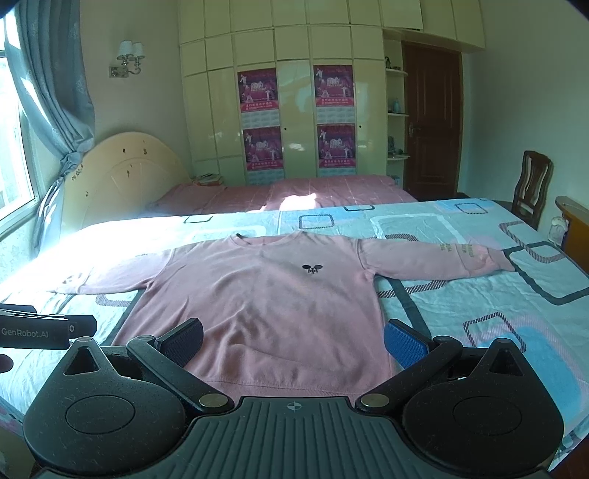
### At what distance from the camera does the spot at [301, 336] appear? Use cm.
Roughly 43.0 centimetres.

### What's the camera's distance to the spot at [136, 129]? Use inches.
65.6 inches.

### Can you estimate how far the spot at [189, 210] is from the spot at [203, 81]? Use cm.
About 152.4 centimetres, straight-line.

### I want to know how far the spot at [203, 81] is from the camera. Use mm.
The camera is 2288 millimetres from the spot at [203, 81].

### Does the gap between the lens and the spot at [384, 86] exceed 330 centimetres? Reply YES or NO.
NO

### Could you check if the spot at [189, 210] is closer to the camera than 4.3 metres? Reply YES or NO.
YES

